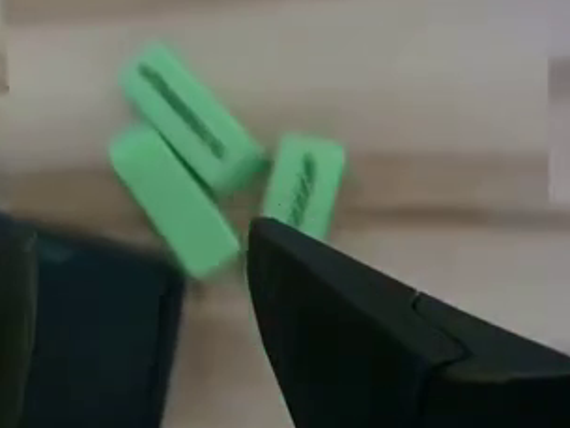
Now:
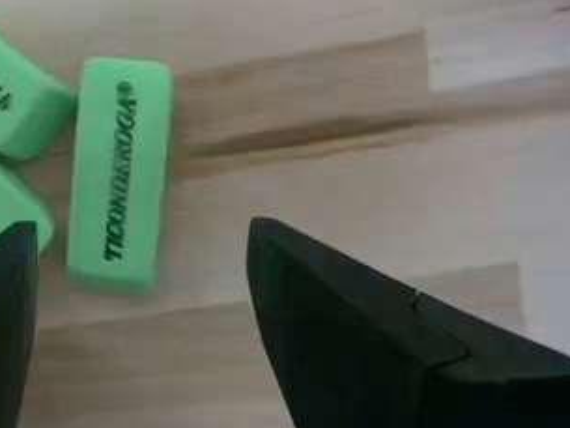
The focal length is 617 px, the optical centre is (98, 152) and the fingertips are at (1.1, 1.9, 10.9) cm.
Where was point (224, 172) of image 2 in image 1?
[372, 229]
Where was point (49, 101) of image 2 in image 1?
[253, 158]
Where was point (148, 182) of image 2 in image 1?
[315, 226]
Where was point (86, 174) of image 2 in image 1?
[270, 214]
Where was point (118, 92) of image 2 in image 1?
[304, 160]
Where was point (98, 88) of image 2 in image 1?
[289, 155]
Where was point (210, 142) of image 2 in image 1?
[366, 207]
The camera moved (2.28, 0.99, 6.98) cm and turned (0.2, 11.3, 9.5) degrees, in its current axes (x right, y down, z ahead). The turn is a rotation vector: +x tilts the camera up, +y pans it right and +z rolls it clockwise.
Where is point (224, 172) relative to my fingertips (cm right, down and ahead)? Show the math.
In image 1: (372, 229)
Lens distortion: small, but the shift is too small to rely on once the turn is undone
Depth by eye: about 15.3 cm
Right of the camera = (x - centre x) * depth / focal length = (224 - 98) * 15.3 / 617 = 3.1 cm
Down from the camera = (y - centre y) * depth / focal length = (172 - 152) * 15.3 / 617 = 0.5 cm
From the fingertips = (right, down, depth) - fingertips = (3.1, 0.5, 15.3) - (1.1, 1.9, 10.9) = (2.0, -1.4, 4.4) cm
Between the fingers? no
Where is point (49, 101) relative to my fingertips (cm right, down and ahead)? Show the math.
In image 1: (253, 158)
Lens distortion: small
Corrected for the turn = (253, 158) rotated by (-0.2, -11.3, -9.5) degrees = (128, 145)
Parallax in x = 128 - 49 = 79 px
Pixels from centre = 128 - 98 = 30 px
Depth = (focal length * move right - pixels from centre * move ahead) / parallax = (617 * 2.28 - 30 * 6.98) / 79 = (1406.76 - 209.4) / 79 = 1197.36 / 79 = 15.2 cm
Right of the camera = (x - centre x) * depth / focal length = (49 - 98) * 15.2 / 617 = -1.2 cm
Down from the camera = (y - centre y) * depth / focal length = (101 - 152) * 15.2 / 617 = -1.3 cm
From the fingertips = (right, down, depth) - fingertips = (-1.2, -1.3, 15.2) - (1.1, 1.9, 10.9) = (-2.3, -3.2, 4.3) cm
Between the fingers? no
